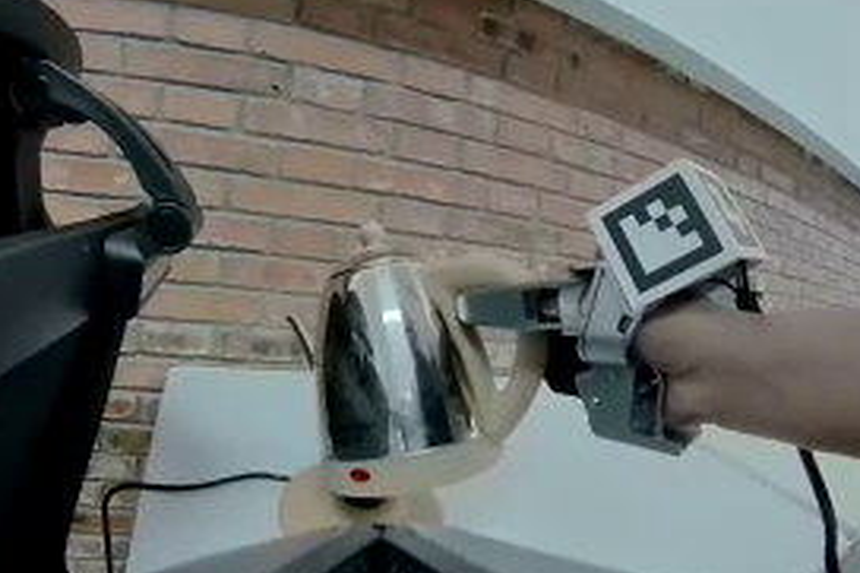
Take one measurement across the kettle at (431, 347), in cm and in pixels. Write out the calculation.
True span ≈ 18.8 cm
Edges: (406, 497), (446, 260)
Span in the image = √((446 − 406)² + (497 − 260)²) = 240 px
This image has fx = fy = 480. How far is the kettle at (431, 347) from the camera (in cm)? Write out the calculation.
Depth = focal length × true span / span in the image = 480 × 18.8 / 240 = 37.6 cm
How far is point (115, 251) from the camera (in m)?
0.20
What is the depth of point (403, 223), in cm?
79.6
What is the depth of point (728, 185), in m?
1.06
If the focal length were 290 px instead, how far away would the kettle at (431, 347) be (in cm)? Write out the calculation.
Depth = focal length × true span / span in the image = 290 × 18.8 / 240 = 22.7 cm
